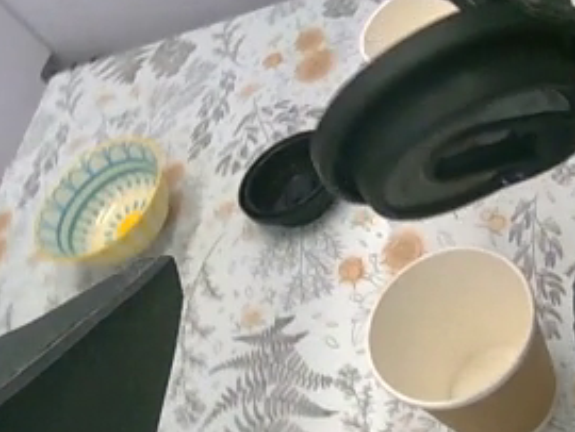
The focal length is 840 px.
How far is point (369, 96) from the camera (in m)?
0.210
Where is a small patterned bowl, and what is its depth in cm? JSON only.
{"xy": [103, 216], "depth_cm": 71.0}
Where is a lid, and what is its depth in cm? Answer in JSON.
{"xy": [282, 192], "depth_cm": 64.8}
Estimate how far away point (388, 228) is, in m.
0.588
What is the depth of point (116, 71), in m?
0.892
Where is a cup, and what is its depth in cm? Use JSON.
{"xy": [456, 343], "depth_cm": 47.4}
